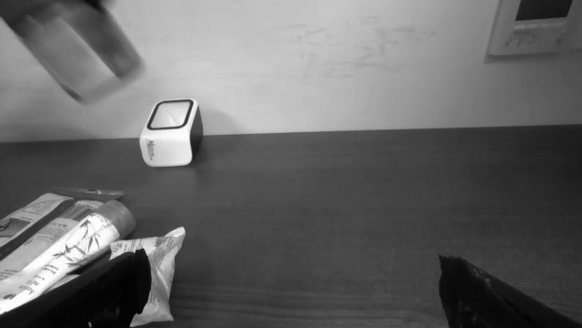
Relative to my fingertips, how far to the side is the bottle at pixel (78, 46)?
Just about 15.6 centimetres left.
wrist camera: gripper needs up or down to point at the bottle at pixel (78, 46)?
In the picture, up.
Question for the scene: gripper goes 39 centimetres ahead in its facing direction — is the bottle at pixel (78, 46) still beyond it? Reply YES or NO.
NO
